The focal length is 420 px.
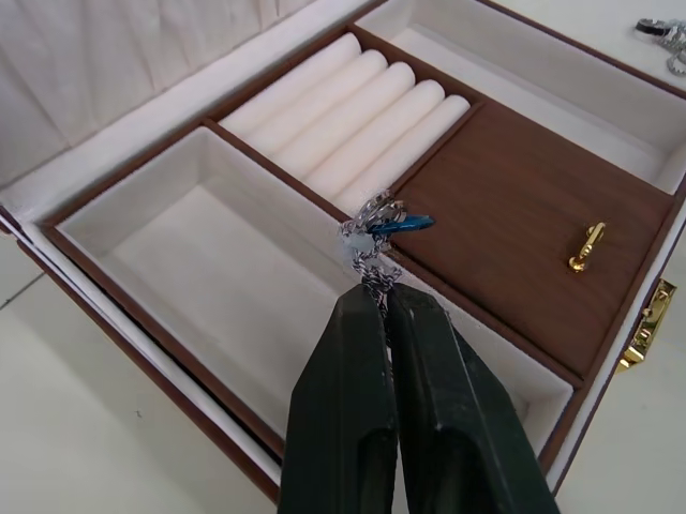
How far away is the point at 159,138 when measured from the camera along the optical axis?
0.154 m

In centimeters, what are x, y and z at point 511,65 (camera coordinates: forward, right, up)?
(21.4, 8.7, 9.8)

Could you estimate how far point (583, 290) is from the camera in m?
0.129

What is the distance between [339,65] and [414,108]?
0.123ft

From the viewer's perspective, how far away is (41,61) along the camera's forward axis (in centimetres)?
12.9

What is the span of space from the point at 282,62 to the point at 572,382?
0.155 metres

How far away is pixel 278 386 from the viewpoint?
0.143 m

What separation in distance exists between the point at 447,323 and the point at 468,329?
0.055 metres

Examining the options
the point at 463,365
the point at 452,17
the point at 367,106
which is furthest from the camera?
the point at 452,17

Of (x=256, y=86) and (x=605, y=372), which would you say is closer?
(x=605, y=372)

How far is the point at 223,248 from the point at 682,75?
31.8cm

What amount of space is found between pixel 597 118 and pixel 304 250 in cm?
15.8

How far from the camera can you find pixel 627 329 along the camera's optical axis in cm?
12.3

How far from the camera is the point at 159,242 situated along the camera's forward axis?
15.9 centimetres

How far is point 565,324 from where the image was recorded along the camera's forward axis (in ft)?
0.403

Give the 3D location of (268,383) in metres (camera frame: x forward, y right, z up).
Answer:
(0.143, -0.025, -0.043)

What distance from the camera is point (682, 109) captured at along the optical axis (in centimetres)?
17.8

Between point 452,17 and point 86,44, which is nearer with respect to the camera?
point 86,44

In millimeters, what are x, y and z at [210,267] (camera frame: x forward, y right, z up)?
(160, -50, -4)

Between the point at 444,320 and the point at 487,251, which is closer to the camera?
the point at 444,320

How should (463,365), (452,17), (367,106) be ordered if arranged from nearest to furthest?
(463,365) → (367,106) → (452,17)

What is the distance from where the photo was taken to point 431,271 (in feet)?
0.428

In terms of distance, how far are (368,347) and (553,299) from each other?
8.1 cm
